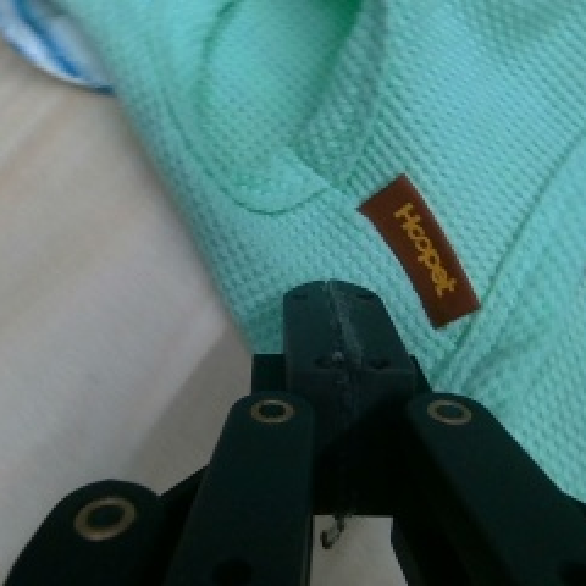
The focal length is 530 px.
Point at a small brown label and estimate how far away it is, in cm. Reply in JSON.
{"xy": [396, 213], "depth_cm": 10.1}
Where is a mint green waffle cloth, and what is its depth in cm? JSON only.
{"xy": [553, 108], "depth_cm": 11.6}
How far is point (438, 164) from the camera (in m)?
0.105
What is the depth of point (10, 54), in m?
0.135
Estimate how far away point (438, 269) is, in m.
0.098
